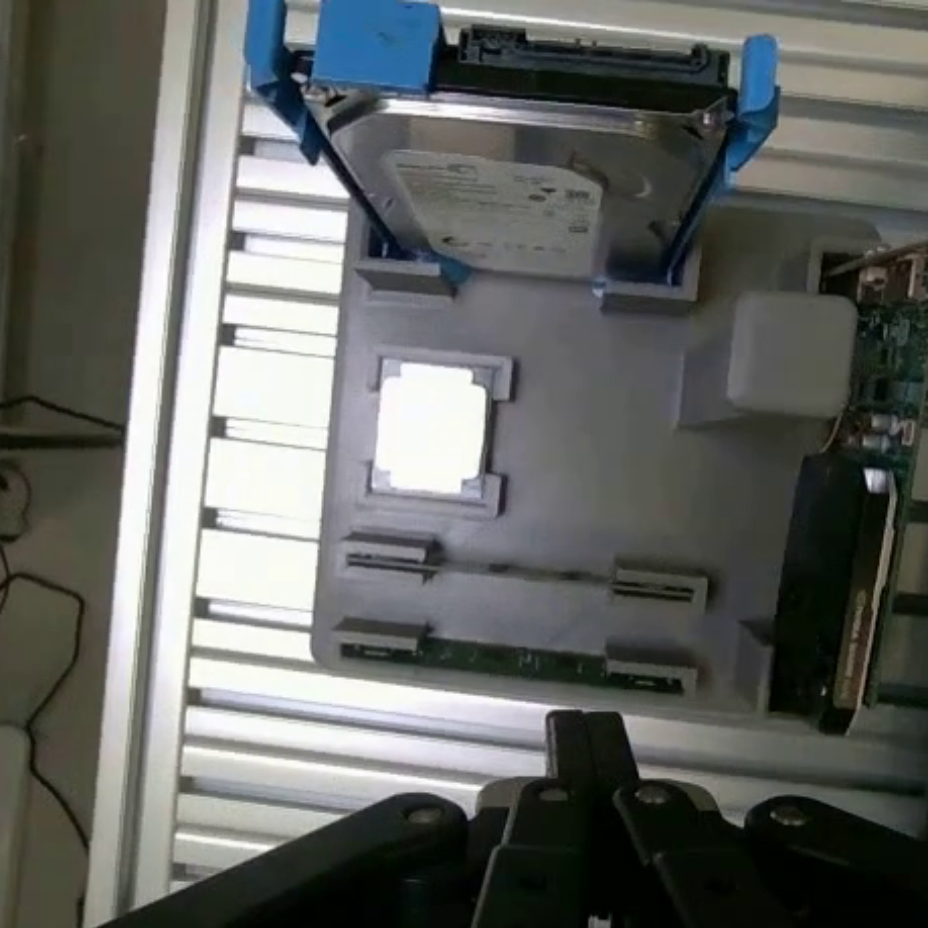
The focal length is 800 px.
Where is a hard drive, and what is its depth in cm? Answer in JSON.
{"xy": [516, 193], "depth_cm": 22.6}
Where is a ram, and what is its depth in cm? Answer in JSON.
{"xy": [510, 656], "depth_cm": 32.8}
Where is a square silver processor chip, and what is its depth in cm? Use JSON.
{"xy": [431, 429], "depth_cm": 31.8}
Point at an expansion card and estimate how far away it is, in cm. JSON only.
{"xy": [880, 364], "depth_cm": 27.1}
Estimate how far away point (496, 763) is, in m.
0.348
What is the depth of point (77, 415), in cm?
121.8
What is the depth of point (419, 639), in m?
0.320
